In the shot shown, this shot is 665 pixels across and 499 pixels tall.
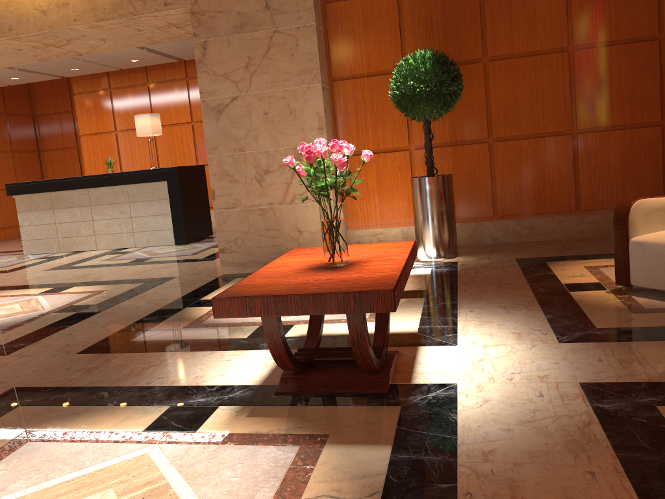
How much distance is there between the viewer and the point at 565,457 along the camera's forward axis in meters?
1.87

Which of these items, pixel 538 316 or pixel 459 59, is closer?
pixel 538 316

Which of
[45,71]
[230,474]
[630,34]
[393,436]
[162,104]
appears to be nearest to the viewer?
[230,474]

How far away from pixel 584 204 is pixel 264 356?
398 centimetres

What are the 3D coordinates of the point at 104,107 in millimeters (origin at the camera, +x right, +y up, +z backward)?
(-4345, 2263, -10954)

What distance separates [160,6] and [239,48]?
3.24 feet

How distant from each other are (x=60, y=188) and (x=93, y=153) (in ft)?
8.51

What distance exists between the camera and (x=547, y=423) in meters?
2.10

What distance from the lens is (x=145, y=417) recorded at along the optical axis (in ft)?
8.19

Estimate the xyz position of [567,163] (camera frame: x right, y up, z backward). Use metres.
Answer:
(2.34, 0.63, -5.72)

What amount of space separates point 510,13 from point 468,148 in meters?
1.36

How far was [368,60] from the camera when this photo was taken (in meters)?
5.99

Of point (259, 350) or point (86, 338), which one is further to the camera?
point (86, 338)

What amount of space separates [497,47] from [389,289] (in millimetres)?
4353

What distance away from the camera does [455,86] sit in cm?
513

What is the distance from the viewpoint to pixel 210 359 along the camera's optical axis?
3.18m

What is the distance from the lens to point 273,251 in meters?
6.15

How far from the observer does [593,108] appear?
220 inches

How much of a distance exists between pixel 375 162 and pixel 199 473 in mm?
4503

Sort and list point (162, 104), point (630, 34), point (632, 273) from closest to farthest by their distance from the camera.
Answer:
1. point (632, 273)
2. point (630, 34)
3. point (162, 104)

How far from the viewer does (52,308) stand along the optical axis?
4928mm

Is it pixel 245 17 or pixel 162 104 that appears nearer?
pixel 245 17

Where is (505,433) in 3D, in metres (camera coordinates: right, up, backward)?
(0.62, -0.74, -2.06)
